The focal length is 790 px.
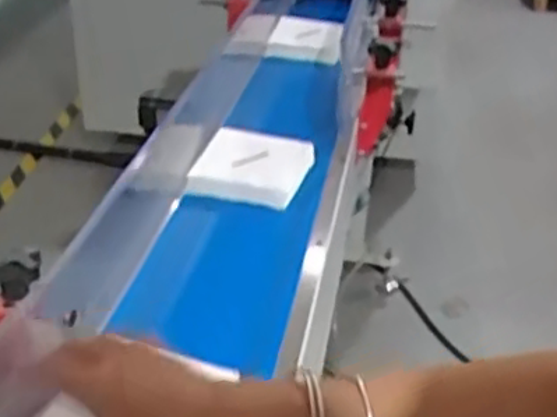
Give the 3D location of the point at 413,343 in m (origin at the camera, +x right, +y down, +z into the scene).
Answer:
(0.374, 0.374, 2.193)

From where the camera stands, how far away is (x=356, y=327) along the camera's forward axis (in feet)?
6.85

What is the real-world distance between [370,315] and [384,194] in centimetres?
59.4

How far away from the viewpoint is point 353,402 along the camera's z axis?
1.492 feet

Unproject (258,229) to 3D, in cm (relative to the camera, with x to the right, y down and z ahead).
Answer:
(-2.1, 2.2, 84.7)

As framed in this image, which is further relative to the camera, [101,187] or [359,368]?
[101,187]

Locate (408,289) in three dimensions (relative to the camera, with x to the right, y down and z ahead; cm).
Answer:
(34.7, 21.6, 211.9)

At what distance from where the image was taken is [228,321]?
0.83 meters

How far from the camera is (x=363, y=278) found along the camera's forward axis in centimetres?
208.8

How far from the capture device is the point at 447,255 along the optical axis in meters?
2.16

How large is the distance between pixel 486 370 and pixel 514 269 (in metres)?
1.70

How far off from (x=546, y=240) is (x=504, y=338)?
0.28 metres

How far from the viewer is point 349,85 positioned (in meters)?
1.06

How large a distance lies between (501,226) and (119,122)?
1.34 meters

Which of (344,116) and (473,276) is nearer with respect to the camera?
(344,116)

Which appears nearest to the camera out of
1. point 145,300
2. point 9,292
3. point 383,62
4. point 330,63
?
point 9,292

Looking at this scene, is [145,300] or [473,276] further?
[473,276]

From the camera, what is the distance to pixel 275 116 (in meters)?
1.18

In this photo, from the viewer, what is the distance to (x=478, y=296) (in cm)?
210.8

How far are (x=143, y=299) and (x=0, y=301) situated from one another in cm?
16.6

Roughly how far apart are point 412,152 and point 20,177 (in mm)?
1308

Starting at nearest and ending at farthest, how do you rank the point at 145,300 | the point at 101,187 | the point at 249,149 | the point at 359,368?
the point at 145,300
the point at 249,149
the point at 359,368
the point at 101,187

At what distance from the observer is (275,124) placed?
1166 mm
